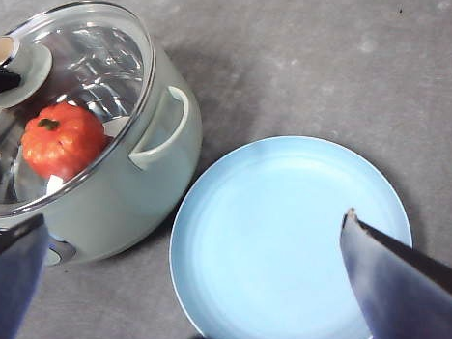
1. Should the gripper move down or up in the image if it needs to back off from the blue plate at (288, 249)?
up
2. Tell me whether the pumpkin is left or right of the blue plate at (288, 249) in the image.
left
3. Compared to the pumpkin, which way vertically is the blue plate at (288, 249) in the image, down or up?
down
